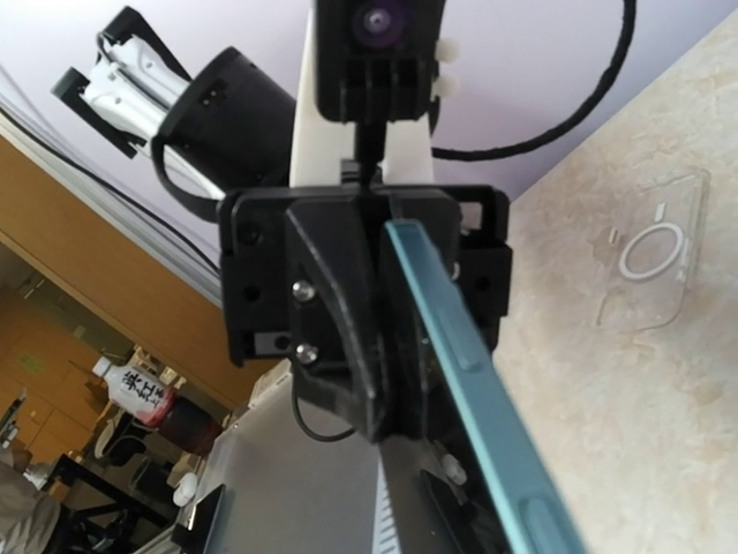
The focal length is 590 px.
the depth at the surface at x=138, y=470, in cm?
311.9 centimetres

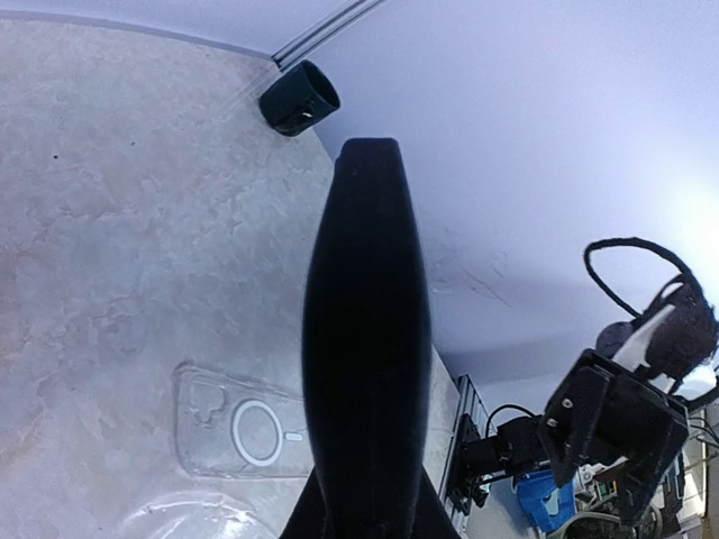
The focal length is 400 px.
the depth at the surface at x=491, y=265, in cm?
70.7 centimetres

